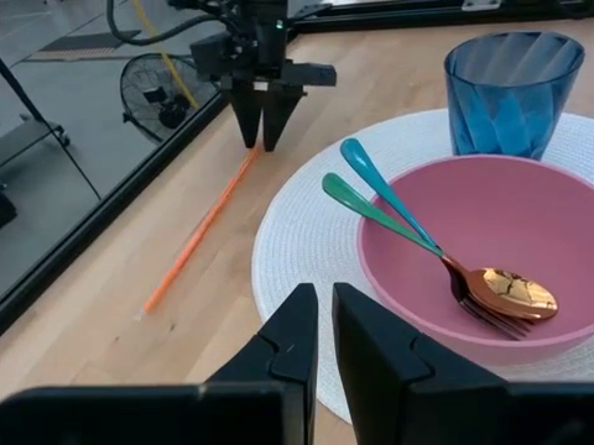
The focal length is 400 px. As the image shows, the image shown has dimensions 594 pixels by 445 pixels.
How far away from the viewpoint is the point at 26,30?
15.841ft

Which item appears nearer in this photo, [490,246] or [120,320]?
[490,246]

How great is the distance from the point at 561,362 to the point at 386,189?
14.9 cm

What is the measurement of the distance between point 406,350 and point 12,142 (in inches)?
136.52

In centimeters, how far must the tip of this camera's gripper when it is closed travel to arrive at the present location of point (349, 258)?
23.1

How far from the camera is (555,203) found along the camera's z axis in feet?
0.860

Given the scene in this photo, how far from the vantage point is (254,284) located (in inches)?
13.33

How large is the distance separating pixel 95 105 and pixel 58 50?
6.069ft

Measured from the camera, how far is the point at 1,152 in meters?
2.721

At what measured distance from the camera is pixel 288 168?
45.0 centimetres

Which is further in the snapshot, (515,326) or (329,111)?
(329,111)

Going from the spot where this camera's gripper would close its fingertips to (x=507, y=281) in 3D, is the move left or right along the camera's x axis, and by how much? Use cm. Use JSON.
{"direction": "right", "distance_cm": 13.0}

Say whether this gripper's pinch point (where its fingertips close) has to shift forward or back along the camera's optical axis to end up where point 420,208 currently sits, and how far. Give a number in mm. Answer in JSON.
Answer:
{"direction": "forward", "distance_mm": 188}

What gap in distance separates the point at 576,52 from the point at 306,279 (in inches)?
9.97

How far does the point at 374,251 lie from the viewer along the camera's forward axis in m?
0.265

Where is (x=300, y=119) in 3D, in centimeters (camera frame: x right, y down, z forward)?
(0.3, -13.3, 52.0)

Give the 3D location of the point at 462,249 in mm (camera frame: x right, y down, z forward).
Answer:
(122, 20, 300)

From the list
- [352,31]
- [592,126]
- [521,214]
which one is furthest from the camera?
[352,31]

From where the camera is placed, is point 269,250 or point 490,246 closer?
point 490,246

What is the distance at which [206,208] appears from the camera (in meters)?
0.434

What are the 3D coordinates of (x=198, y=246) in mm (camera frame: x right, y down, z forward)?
(-97, 24, 393)

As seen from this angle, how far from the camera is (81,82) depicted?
3636 mm

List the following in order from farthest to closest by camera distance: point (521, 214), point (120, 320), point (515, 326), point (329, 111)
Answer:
point (329, 111) → point (120, 320) → point (521, 214) → point (515, 326)

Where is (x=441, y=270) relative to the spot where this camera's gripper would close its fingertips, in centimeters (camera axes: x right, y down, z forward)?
(10.0, 1.5, 18.9)

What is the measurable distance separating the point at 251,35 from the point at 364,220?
245 millimetres

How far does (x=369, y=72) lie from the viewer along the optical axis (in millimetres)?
570

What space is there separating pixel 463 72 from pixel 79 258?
0.410 metres
